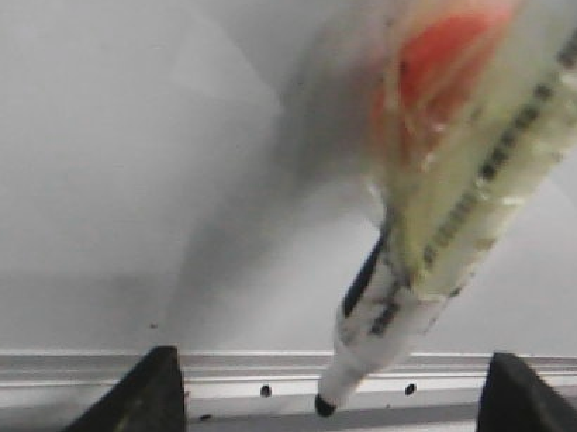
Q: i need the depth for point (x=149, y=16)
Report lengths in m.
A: 0.104
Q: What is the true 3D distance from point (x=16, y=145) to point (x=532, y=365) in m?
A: 0.187
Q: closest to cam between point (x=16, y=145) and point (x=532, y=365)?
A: point (x=16, y=145)
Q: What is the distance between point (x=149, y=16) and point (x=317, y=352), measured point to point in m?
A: 0.111
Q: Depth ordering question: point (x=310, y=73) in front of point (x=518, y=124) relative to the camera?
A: Nope
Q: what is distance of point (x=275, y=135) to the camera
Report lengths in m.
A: 0.126
